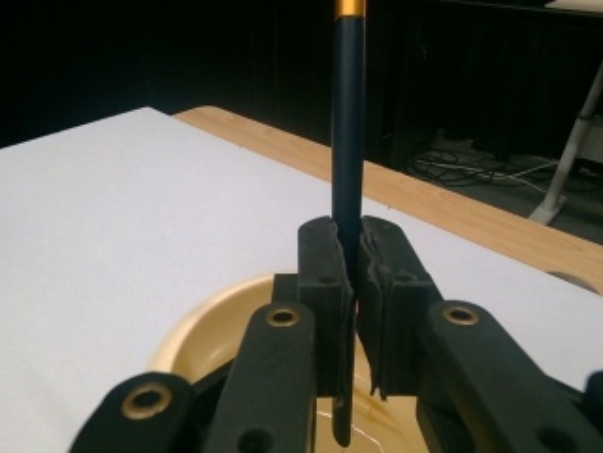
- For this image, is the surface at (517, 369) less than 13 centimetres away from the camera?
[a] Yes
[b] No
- [a] Yes
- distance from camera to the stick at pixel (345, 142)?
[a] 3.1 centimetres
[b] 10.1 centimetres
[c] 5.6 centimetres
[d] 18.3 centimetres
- [b] 10.1 centimetres
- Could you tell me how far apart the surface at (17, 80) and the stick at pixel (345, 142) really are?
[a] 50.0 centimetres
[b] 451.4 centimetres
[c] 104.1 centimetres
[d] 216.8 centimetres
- [c] 104.1 centimetres
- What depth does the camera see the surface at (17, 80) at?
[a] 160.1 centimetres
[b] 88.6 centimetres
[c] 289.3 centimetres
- [b] 88.6 centimetres
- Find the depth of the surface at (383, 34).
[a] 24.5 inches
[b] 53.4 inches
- [b] 53.4 inches
